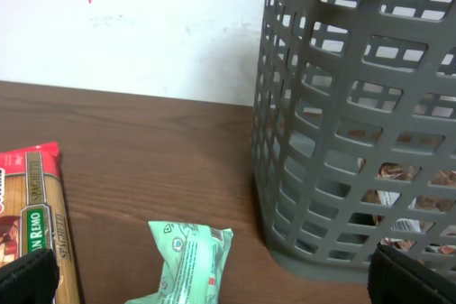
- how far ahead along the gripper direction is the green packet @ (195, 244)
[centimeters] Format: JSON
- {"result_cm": 11.7}
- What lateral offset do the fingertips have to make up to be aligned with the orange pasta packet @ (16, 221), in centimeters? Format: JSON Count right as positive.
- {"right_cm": -16.0}
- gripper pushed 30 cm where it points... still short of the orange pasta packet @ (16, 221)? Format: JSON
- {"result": false}
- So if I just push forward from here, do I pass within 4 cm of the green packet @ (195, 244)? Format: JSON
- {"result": false}
